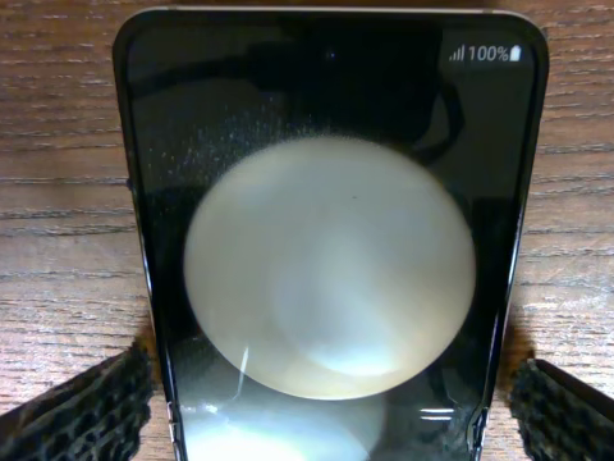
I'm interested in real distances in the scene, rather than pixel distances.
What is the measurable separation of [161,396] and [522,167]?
0.313 ft

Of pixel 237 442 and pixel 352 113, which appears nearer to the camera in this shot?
pixel 352 113

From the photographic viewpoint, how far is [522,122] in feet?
0.237

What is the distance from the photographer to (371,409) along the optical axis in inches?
3.70

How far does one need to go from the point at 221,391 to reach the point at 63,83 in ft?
0.230

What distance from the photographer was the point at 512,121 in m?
0.072

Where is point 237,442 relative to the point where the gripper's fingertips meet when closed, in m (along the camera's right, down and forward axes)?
(-0.023, 0.017, 0.005)

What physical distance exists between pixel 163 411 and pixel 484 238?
0.086 m

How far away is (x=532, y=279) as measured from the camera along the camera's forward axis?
85 millimetres

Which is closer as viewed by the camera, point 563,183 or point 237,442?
point 563,183

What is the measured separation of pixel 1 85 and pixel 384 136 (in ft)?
0.235

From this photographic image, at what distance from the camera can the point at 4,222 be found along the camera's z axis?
91mm

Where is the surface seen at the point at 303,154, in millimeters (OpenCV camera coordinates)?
(0, -14, 76)

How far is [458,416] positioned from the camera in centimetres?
9.4

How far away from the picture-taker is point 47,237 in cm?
9.2

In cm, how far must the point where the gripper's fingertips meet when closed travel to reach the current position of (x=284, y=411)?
1.4

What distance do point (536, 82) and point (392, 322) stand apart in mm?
53

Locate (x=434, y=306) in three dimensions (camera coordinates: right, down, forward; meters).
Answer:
(0.026, 0.016, 0.084)

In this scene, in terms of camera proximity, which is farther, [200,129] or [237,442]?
[237,442]

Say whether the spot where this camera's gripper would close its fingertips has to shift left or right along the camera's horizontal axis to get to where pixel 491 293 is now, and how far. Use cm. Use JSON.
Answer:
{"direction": "right", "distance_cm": 3.2}

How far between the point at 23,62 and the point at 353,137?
0.062m

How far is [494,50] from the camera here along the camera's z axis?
0.068 m

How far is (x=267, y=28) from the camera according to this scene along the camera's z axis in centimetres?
7.0

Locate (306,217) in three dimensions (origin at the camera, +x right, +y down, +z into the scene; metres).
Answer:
(0.000, -0.003, 0.079)
